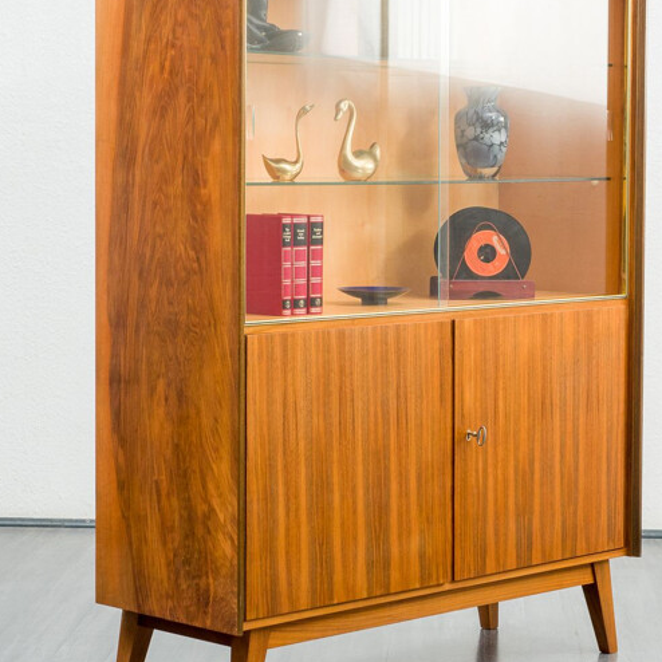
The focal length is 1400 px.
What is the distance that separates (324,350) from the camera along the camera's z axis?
9.32 feet

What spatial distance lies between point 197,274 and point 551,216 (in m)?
0.95

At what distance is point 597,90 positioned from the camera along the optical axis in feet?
10.8

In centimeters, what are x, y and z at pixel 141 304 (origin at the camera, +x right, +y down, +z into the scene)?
(-38, -5, 283)

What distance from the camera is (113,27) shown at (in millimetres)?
2827

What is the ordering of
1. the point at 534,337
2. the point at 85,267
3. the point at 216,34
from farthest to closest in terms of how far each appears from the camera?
1. the point at 85,267
2. the point at 534,337
3. the point at 216,34

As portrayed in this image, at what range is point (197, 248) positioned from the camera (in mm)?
2739

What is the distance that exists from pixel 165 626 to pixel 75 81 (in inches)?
83.4

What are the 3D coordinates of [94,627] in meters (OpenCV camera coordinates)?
(-0.59, 0.74, 3.53)

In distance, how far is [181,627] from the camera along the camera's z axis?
2.89 metres

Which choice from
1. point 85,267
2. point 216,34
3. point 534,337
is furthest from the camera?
point 85,267

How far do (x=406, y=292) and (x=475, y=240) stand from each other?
23 cm

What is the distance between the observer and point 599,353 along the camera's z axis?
3.27 metres

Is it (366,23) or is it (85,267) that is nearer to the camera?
(366,23)

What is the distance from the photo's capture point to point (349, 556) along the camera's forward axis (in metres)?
2.89

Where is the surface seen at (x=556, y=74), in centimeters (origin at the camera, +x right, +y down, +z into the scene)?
(53, -60, 326)

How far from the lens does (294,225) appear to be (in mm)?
2894

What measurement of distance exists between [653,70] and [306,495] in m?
2.19

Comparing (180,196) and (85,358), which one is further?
(85,358)

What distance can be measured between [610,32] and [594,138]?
0.25m

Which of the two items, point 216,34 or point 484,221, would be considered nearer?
point 216,34

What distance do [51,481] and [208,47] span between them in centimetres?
224

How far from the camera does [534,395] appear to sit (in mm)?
3164
